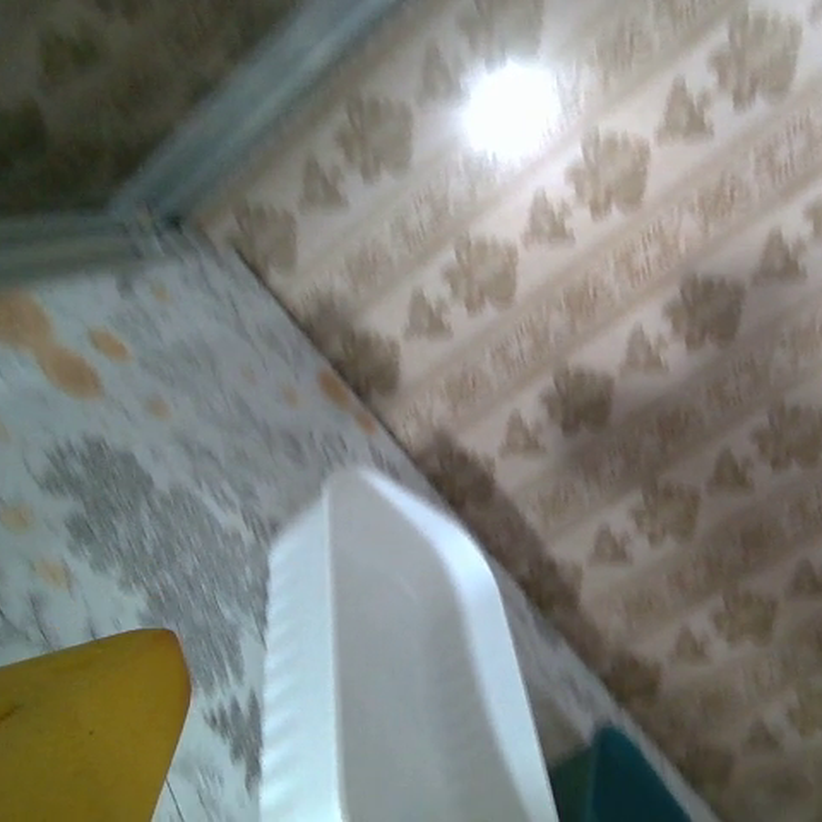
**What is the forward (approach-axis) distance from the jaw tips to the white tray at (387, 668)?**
23.6 cm

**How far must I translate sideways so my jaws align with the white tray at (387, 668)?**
7.6 cm left

